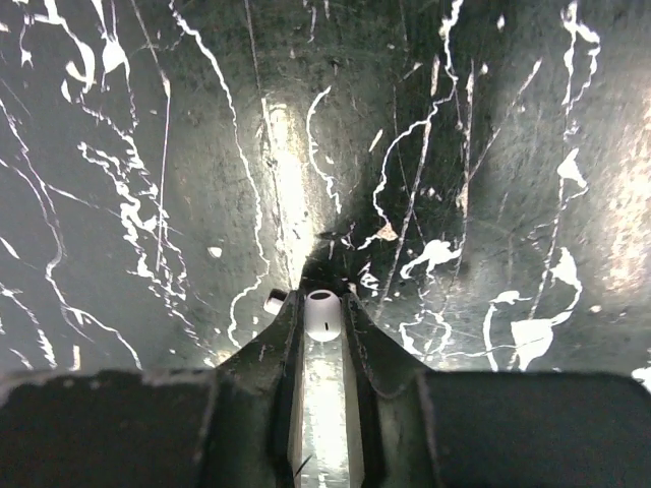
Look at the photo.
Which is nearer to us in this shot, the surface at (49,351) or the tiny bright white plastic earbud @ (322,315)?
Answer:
the tiny bright white plastic earbud @ (322,315)
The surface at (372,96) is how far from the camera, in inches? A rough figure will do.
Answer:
roughly 5 inches
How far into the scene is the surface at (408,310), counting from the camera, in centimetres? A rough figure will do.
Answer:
roughly 15 centimetres
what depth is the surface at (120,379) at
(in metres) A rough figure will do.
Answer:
roughly 0.03 metres
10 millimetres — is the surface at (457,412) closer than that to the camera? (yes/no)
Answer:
no
